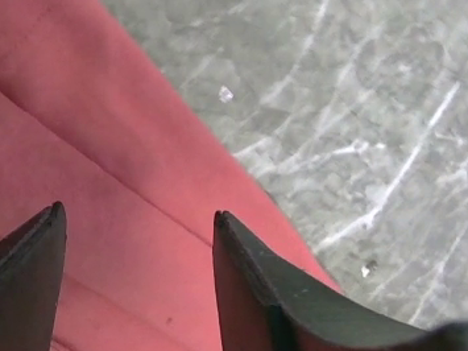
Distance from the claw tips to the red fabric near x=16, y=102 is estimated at 60 mm.
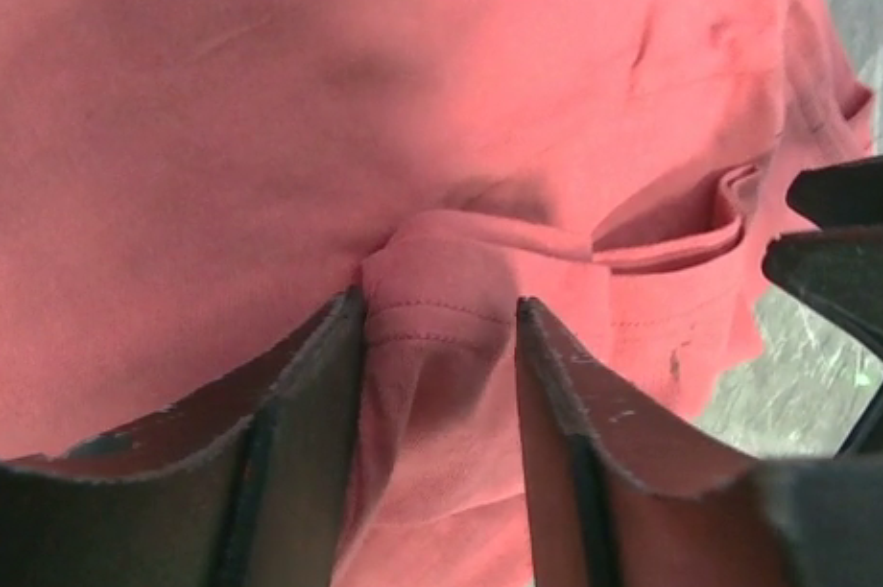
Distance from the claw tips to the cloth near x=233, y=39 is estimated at 63 mm.
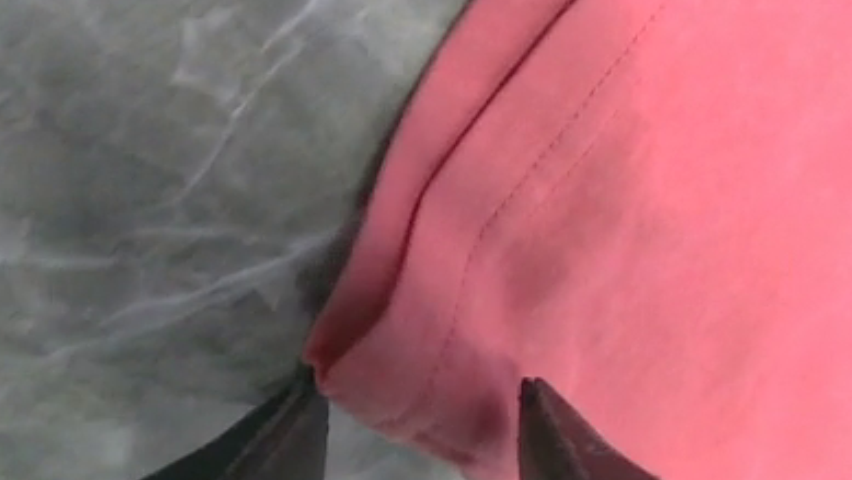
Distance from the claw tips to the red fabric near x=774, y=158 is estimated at 82 mm.
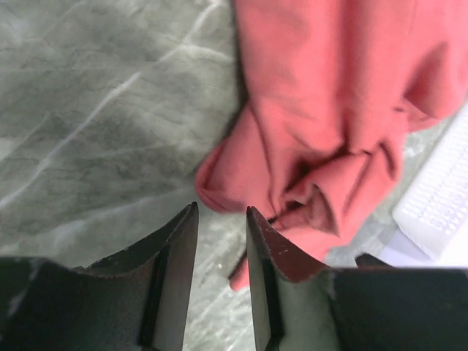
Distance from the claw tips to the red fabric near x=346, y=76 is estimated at 92 mm.
